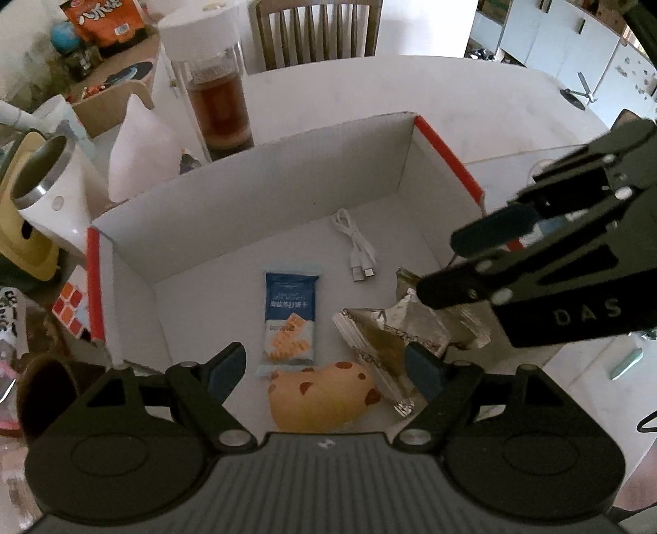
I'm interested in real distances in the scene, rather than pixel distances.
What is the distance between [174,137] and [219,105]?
0.066 m

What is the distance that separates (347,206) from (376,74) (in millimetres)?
304

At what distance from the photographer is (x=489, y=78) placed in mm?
463

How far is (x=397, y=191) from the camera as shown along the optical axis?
303 millimetres

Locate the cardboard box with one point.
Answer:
[255,193]

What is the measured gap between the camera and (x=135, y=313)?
205 millimetres

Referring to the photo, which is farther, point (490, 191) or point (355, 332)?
point (490, 191)

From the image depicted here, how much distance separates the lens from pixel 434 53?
3.463 ft

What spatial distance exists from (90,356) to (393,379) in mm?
247

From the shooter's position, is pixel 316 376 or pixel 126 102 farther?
pixel 126 102

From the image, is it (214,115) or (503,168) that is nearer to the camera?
(214,115)

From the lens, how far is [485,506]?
37 mm

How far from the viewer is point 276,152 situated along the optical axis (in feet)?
0.681

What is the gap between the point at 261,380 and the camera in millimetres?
233

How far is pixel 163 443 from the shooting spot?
5.3 centimetres

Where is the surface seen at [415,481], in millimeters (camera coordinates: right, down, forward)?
(16, 38, 46)

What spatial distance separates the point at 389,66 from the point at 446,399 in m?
0.556

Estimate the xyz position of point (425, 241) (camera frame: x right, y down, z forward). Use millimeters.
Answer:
(92, -34, 288)
